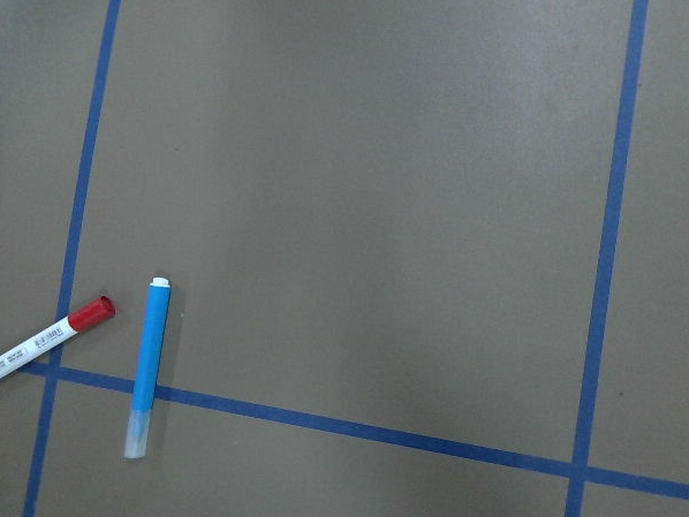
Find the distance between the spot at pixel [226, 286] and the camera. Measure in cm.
about 40.2 cm
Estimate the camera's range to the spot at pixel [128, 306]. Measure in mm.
about 411 mm
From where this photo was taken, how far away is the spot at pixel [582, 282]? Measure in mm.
about 370 mm
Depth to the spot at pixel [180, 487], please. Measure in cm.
about 39.8 cm
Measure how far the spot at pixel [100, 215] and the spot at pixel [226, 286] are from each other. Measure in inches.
about 4.7 in
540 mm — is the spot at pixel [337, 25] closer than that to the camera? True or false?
true
